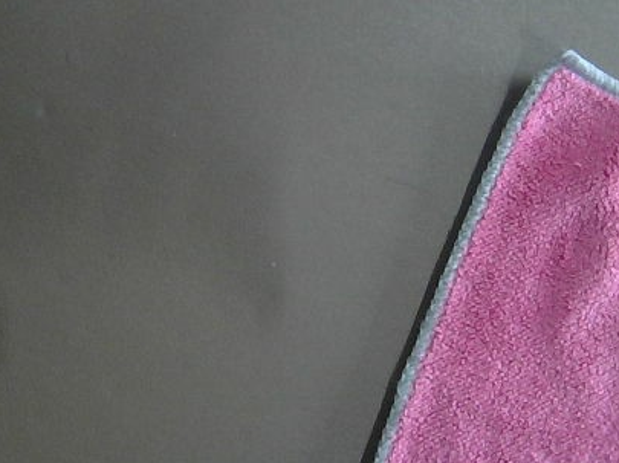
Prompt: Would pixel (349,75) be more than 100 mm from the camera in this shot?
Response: yes

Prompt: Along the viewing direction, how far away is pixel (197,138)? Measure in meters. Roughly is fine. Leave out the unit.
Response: 0.23

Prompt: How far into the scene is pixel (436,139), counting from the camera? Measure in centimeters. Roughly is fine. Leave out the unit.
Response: 25

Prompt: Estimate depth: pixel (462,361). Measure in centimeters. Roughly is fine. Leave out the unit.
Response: 25

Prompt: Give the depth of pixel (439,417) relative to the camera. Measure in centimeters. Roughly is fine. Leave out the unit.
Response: 25

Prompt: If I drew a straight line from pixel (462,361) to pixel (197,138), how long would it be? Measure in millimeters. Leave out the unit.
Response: 120

